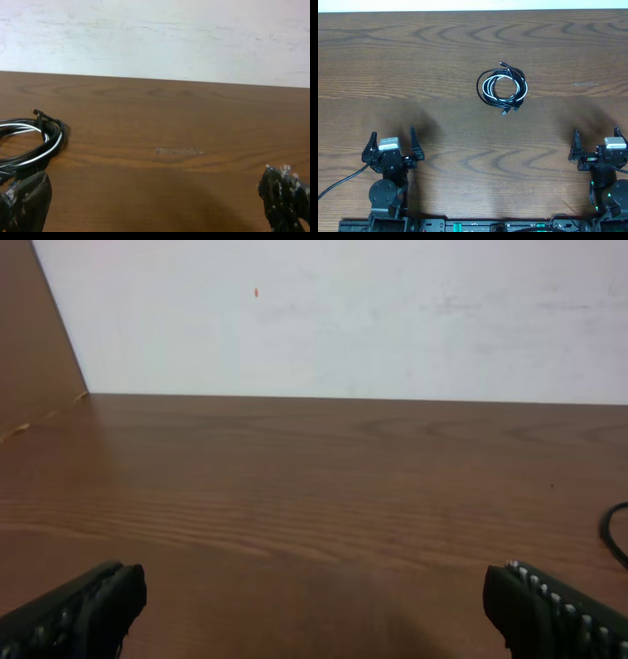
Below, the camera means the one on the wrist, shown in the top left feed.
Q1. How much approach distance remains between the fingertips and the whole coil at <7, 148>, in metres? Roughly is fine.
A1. 0.22 m

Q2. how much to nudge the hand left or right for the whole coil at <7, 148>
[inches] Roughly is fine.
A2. 9 in to the left

